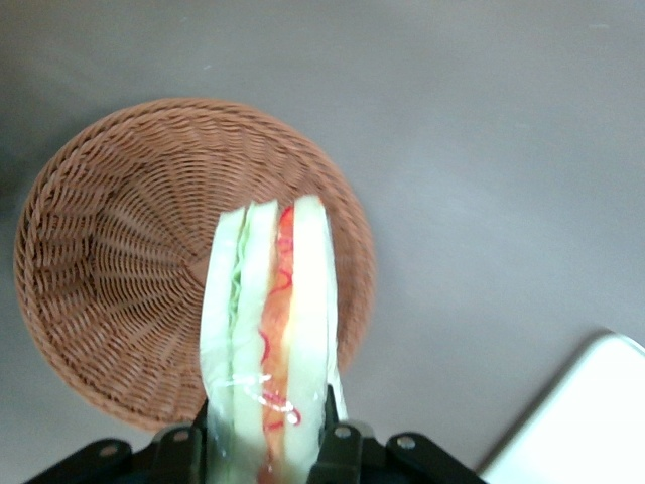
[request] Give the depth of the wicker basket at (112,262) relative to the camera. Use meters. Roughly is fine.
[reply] 0.35 meters
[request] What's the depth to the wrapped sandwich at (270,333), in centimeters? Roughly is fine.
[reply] 13 centimeters
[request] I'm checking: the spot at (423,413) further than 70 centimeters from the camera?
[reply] No
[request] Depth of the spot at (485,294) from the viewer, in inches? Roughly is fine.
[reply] 16 inches
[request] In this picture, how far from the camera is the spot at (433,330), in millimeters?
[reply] 405 millimeters
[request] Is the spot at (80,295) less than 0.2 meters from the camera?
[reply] No
